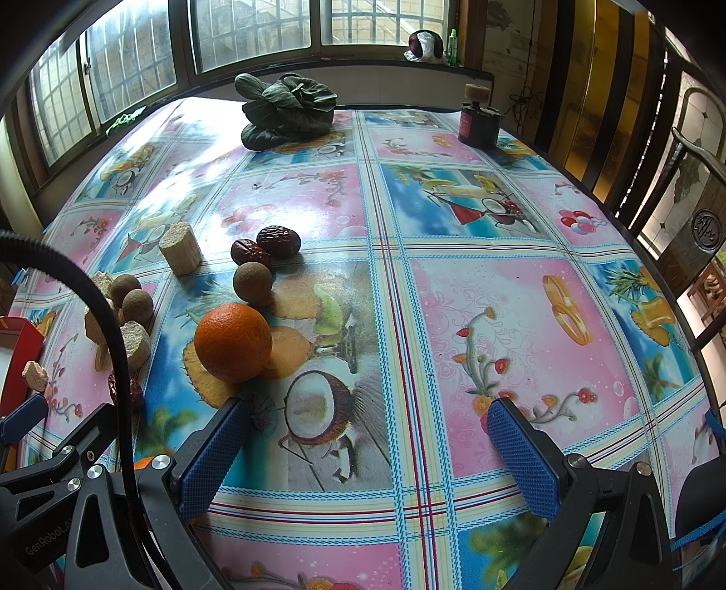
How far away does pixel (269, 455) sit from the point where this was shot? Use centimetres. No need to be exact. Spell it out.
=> ten centimetres
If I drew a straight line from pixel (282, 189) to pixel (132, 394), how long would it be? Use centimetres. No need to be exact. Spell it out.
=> twenty centimetres
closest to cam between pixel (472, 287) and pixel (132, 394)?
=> pixel (132, 394)
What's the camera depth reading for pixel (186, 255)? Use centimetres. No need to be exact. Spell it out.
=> fifteen centimetres
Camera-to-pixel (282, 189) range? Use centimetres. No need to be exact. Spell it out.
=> twenty-two centimetres
